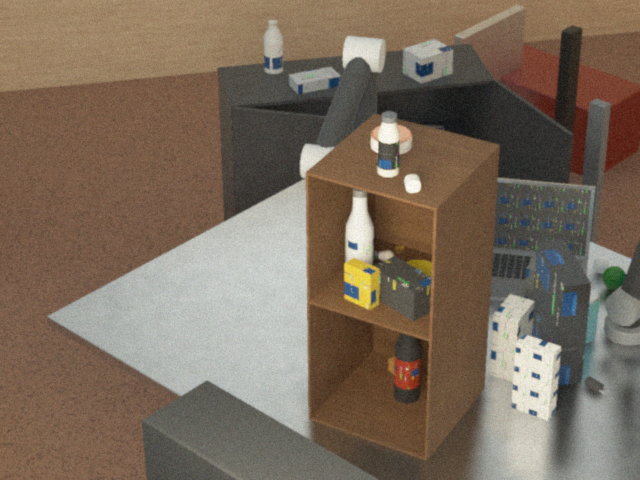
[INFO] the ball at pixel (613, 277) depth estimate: 3.94 metres.
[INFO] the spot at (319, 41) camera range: 7.22 metres.
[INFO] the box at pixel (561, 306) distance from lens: 3.52 metres.
